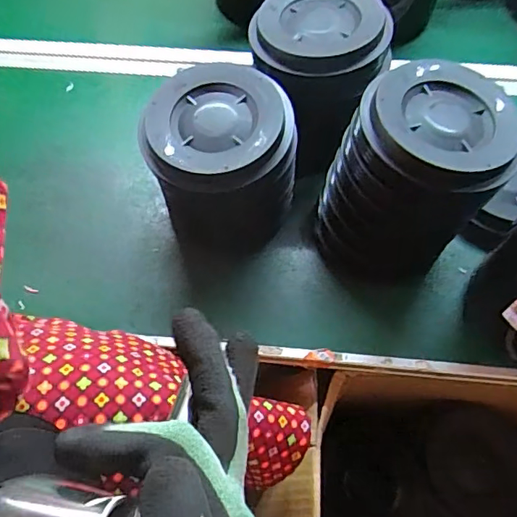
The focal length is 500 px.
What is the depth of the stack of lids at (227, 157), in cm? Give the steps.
Opposite edges: (217, 63), (217, 249)
Physical size ≈ 16.5 cm
Size in the image = 249 − 63 = 186 px
Distance = focal length × physical size / size in the image = 500 × 16.5 / 186 = 44.4 cm
